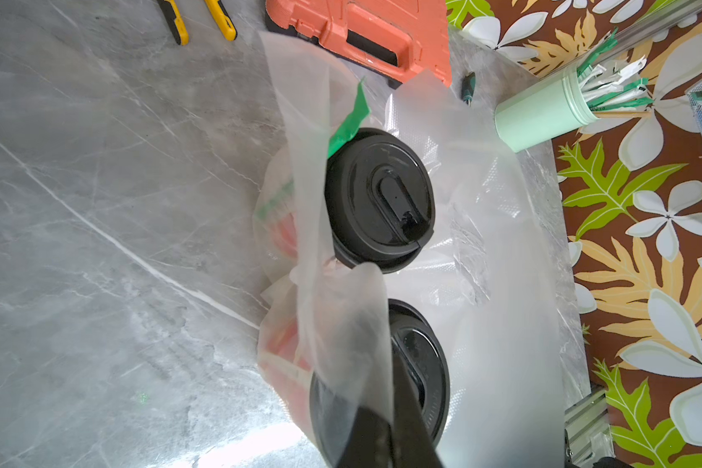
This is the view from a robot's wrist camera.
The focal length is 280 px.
The gripper's remaining advance to be level with the black lid at 380,202 is 9.0 centimeters.
Measured left/right from the fingertips, the black lid at 380,202 sits 0.3 centimeters left.
In the end effector frame, the vertical misalignment between the approach axis and the black lid at 380,202 is 1.8 centimeters up.
